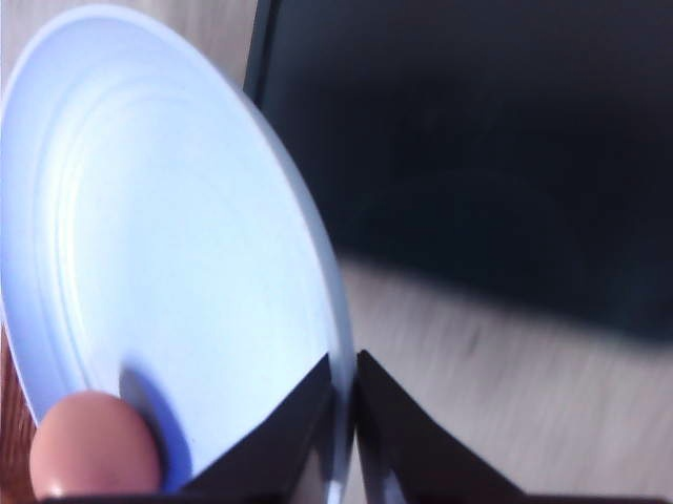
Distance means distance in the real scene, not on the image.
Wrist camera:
Between point x=127, y=242 and point x=160, y=198, how far is it? No need to be exact. Spell it out.
Thirty-one millimetres.

Range to point x=210, y=372? No need to be exact. Spell it out.
One hundred sixty-five millimetres.

Estimate the camera's range to point x=146, y=400. No need to be exact. Spell it out.
One hundred ninety-two millimetres.

Point x=426, y=356 is it farther from camera than point x=127, y=242? (yes/no)
Yes.

Quick one: depth of point x=483, y=216? No need to be exact. Spell it out.
Two hundred fifteen millimetres.

Guess how far point x=160, y=198 is from the lens. No need to be exact. Spell it out.
One hundred sixty-four millimetres.

Find the depth of point x=466, y=400. No need to be exact. Spell it out.
Two hundred twenty-six millimetres.

